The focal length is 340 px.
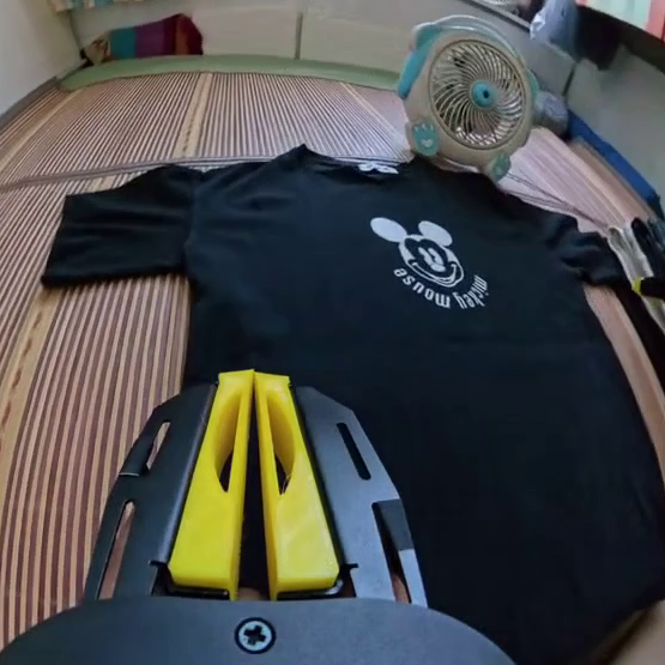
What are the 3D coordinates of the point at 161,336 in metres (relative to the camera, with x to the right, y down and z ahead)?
(-0.159, 0.000, 0.288)

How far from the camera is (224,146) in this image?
52.7 centimetres

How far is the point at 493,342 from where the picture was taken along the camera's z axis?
0.364 meters

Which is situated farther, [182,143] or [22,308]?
[182,143]

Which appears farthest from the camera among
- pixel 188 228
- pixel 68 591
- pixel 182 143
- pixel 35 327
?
pixel 182 143

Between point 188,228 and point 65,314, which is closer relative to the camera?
point 65,314

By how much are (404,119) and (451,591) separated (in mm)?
937

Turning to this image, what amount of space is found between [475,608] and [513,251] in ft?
1.515

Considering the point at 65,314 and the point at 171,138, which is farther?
the point at 171,138

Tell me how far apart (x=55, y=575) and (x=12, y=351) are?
229mm

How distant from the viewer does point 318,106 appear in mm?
730

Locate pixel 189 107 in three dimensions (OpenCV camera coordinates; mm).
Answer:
(-285, -524, 632)

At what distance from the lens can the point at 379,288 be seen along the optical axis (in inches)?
14.42

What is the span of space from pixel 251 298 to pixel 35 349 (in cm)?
22.8

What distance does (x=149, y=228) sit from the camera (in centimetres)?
36.3

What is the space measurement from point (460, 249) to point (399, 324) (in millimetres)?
181

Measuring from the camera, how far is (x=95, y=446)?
21.5 cm

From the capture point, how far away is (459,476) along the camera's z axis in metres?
0.269

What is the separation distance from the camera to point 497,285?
42.6 centimetres

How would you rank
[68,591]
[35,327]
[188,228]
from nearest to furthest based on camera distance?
[68,591] → [35,327] → [188,228]

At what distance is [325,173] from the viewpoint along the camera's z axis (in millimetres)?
491

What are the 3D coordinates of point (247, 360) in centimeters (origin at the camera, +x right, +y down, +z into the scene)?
(-7.2, 2.3, 28.2)

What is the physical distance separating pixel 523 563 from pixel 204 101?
0.971m
